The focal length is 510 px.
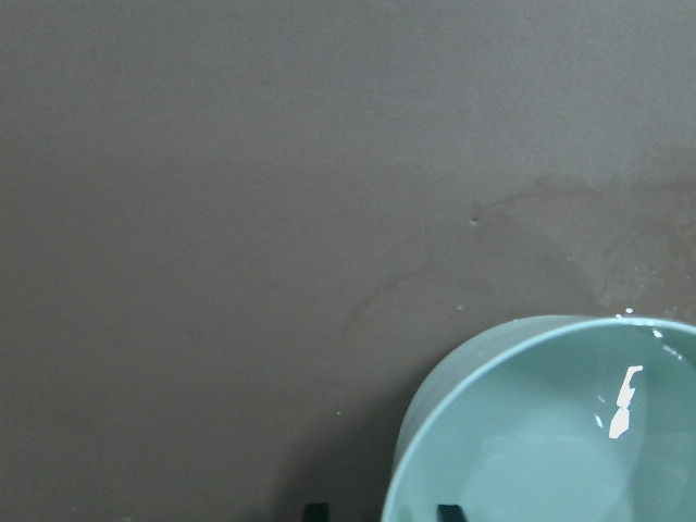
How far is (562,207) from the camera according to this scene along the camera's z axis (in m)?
0.165

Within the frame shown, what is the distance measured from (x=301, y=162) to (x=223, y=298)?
50 mm

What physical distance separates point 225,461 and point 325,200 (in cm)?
9.4

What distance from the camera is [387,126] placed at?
6.21 inches

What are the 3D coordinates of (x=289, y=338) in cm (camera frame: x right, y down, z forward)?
(-1.9, 2.5, 16.6)

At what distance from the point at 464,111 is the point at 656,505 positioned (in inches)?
5.86

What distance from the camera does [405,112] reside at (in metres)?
0.158

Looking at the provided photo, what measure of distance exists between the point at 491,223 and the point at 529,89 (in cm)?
4.3

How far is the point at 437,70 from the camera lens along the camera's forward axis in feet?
0.512

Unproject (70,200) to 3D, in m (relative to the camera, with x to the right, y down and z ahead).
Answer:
(-0.086, -0.019, 0.155)

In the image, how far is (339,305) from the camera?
6.52 inches

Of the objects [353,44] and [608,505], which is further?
[608,505]

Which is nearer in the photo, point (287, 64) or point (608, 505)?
point (287, 64)

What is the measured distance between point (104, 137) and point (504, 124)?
4.85 inches

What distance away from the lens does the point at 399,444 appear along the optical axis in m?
0.162

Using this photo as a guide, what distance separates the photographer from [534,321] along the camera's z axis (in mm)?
167

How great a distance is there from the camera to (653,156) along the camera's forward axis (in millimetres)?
164

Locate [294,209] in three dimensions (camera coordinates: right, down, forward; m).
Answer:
(-0.017, -0.017, 0.160)

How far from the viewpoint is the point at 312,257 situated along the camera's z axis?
0.163 metres

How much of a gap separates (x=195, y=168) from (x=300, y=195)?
33 millimetres
